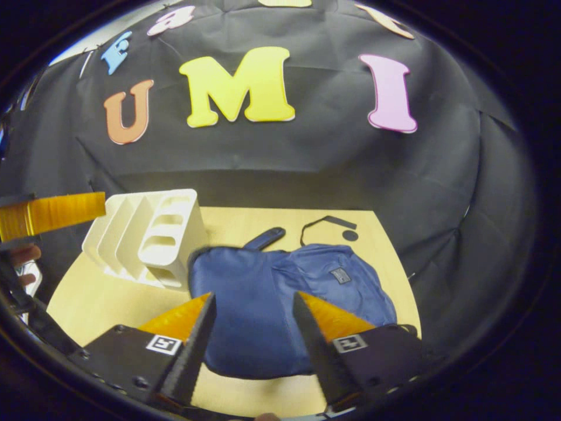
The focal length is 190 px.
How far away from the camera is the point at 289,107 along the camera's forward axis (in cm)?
51.3

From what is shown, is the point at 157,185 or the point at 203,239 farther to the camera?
the point at 157,185

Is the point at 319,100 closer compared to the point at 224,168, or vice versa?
the point at 319,100

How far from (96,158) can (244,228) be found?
0.830 m

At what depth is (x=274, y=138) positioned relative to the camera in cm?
57.9

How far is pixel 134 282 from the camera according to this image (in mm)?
412

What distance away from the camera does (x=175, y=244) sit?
1.246ft

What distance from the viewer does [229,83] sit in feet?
1.559

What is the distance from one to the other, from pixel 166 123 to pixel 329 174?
623 millimetres

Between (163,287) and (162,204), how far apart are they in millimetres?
260

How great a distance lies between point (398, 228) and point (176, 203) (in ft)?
2.752

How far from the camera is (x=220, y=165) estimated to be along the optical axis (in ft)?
2.111

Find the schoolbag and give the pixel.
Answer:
[265,304]

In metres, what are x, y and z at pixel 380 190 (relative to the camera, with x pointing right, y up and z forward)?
(0.383, 0.094, 0.660)

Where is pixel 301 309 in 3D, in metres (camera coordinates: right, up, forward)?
(0.018, -0.080, 0.123)

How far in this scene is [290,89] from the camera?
0.476 meters

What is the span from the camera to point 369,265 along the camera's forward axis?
0.443 meters

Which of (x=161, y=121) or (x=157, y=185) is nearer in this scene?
(x=161, y=121)
